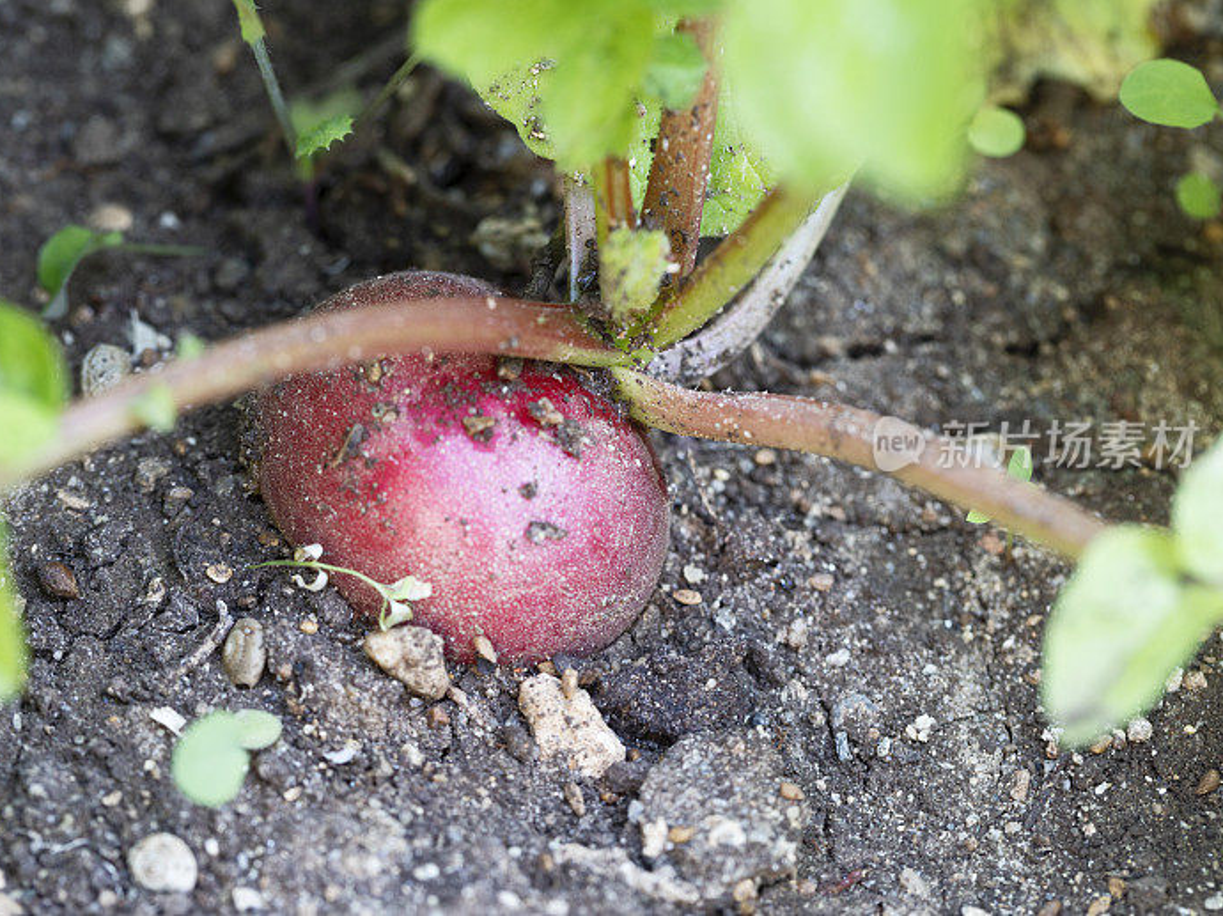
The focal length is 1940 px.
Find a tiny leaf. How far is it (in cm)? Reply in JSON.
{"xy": [220, 753], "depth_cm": 20.4}
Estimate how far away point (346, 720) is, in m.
0.216
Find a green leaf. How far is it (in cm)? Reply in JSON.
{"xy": [1121, 631], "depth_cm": 17.3}
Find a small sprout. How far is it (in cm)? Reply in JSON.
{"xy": [385, 592], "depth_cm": 21.9}
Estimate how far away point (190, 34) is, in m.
0.301
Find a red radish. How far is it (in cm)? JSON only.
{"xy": [472, 489], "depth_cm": 21.9}
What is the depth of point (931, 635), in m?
0.244
